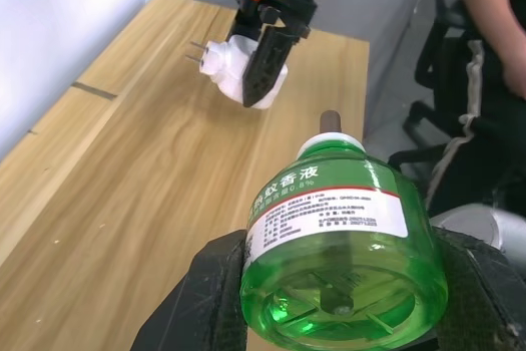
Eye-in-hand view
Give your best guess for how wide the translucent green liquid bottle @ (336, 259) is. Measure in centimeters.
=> About 4.8 centimeters
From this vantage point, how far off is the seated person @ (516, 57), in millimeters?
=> About 828 millimeters
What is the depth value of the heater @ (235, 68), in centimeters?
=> About 33.0 centimeters
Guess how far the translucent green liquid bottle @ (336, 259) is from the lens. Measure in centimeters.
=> About 7.0 centimeters
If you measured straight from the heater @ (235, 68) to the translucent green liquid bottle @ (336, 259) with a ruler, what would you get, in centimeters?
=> About 29.4 centimeters
